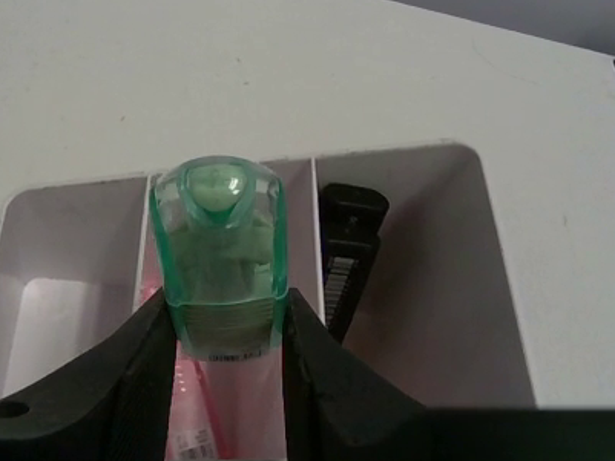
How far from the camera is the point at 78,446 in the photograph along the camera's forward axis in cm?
6.3

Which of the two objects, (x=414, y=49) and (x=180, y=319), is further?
(x=414, y=49)

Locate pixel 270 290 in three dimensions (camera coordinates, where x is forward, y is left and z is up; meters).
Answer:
(0.124, 0.008, -0.012)

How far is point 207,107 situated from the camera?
341 millimetres

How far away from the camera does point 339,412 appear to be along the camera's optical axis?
0.077 m

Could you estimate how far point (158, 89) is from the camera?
1.100 ft

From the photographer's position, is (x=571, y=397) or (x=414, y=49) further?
(x=414, y=49)

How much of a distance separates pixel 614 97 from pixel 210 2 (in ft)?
1.021

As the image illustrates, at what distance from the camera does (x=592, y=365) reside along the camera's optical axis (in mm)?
340

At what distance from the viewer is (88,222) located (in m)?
0.219

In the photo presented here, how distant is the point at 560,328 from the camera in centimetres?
34.6

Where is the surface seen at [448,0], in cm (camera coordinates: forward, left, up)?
(49.4, -11.3, 18.5)

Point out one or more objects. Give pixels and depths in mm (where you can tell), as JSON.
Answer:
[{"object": "white organizer box", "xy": [454, 304], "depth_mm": 186}, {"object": "pale green tube", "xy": [220, 255]}]

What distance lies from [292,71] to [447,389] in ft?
0.818

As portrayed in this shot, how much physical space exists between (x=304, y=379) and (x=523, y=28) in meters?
0.505

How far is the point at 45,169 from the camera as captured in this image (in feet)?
0.941

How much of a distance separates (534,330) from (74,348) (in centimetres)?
24.1

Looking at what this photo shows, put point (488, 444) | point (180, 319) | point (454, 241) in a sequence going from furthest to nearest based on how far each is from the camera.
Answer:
point (454, 241)
point (180, 319)
point (488, 444)
